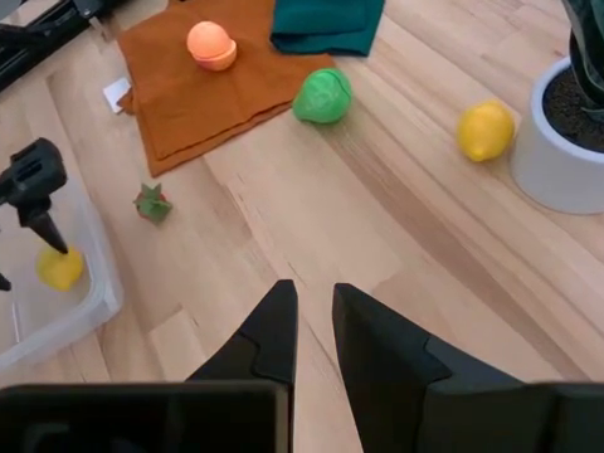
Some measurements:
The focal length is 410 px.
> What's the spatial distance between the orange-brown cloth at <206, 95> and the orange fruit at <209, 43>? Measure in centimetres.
5.6
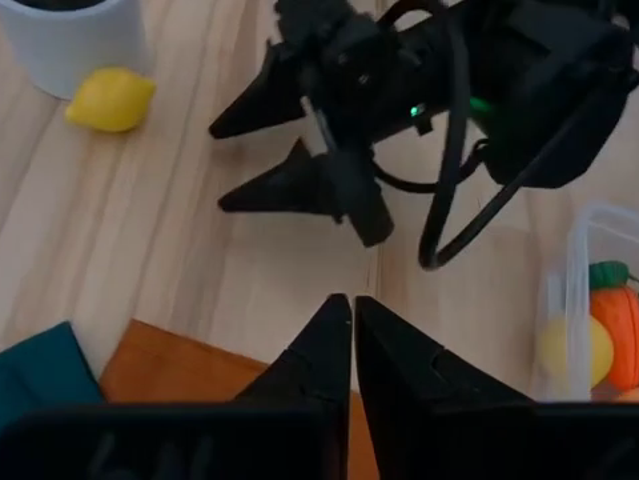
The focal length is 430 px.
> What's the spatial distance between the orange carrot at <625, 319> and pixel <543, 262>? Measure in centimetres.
7.5
